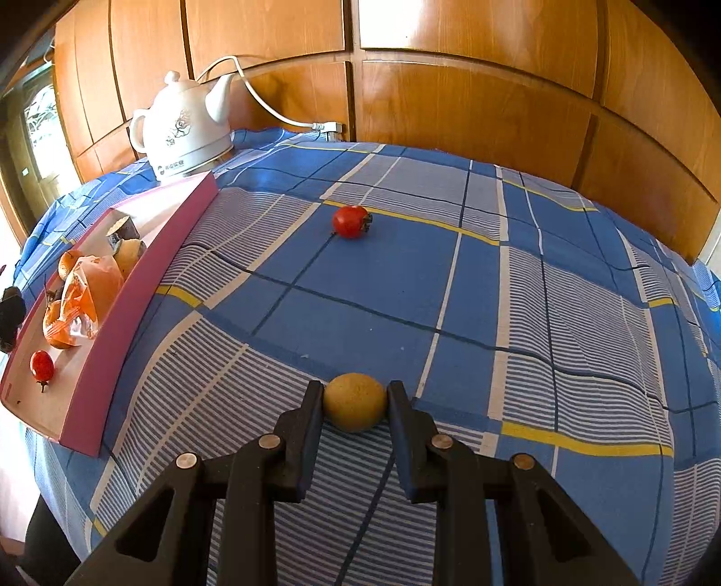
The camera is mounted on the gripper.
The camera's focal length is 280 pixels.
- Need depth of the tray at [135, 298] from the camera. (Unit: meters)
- 0.146 meters
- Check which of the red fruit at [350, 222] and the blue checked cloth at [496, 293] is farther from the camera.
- the red fruit
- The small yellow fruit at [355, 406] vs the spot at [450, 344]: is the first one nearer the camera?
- yes
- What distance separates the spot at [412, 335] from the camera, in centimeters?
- 15.1 centimeters
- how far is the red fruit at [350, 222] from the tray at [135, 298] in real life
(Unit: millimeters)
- 166 millimeters
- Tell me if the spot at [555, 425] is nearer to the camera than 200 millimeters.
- yes
